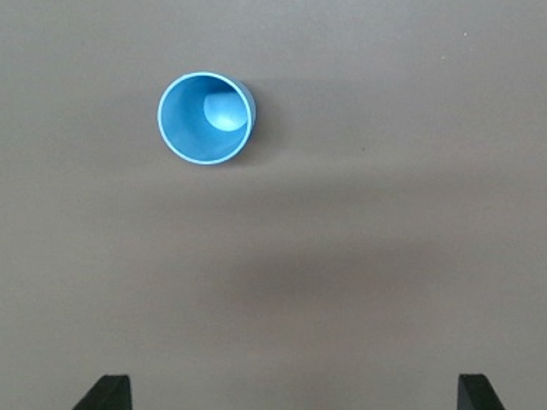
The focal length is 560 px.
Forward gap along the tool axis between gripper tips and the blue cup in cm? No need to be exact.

42

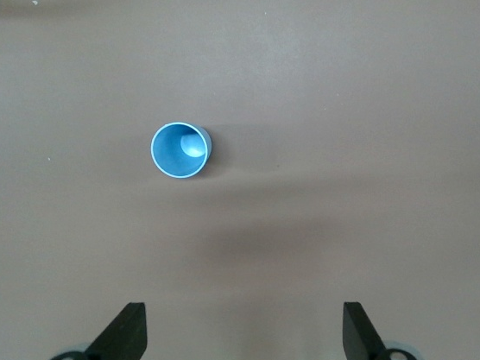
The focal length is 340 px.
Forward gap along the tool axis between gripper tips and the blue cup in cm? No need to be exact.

41

